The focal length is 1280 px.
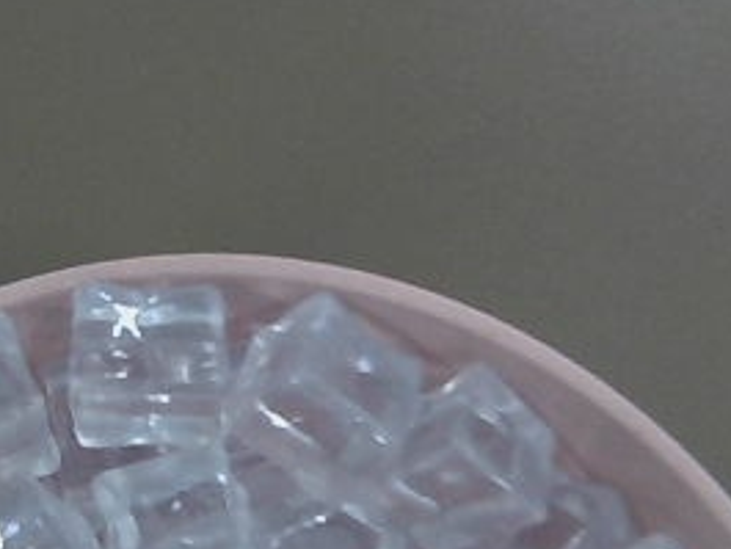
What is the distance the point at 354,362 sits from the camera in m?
0.218

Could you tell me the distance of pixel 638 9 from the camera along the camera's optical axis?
0.336 metres

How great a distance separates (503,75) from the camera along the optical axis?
0.329 meters

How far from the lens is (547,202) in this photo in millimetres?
319

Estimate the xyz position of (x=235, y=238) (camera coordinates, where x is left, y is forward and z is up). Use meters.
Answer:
(0.032, 0.313, 0.009)

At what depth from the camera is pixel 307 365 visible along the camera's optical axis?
217 mm

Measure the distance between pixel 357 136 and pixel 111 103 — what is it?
62mm

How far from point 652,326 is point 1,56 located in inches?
6.88

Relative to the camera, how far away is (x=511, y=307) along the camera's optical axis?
0.310 metres

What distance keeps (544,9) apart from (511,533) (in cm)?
16.0

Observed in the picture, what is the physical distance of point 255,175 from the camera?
31.9 cm

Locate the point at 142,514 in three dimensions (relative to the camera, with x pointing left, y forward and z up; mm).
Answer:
(38, 216, -41)

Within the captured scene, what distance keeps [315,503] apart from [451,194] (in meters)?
0.119

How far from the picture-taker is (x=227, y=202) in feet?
1.037

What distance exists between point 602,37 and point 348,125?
6.8 centimetres

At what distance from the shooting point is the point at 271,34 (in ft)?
1.085

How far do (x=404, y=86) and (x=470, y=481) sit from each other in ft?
0.444

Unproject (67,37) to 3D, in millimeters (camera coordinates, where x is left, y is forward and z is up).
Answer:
(75, 328, 60)
